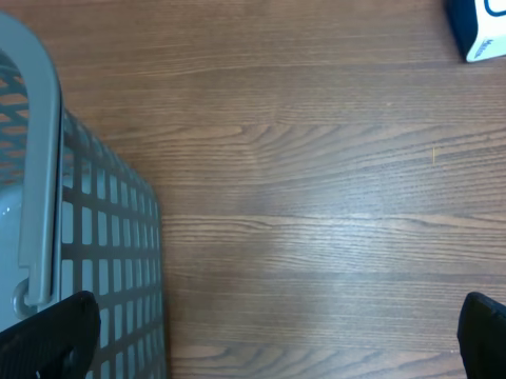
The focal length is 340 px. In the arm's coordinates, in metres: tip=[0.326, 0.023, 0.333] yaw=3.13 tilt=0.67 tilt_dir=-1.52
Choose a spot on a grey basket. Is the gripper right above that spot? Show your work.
Grey basket: at (47, 210)
Going straight down, the gripper lands at: (284, 274)
Offset right in the image: about -0.112 m
Offset up in the image: about 0.037 m
Image right, in the arm's axes = (cos(yaw), sin(yaw)) = (cos(3.13), sin(3.13)) = (-1.000, 0.012)
Image up, in the arm's axes = (-sin(yaw), cos(yaw)) = (-0.012, -1.000)
Move = offset right * image right + offset up * image up = -0.112 * (-1.000, 0.012) + 0.037 * (-0.012, -1.000) = (0.112, -0.038) m
New position = tip + move = (0.326, 0.023) + (0.112, -0.038) = (0.438, -0.015) m
Distance to move = sqrt(0.112^2 + (-0.038)^2) = 0.118 m
Lined up (within 0.02 m)? 0.118 >= 0.02, so no
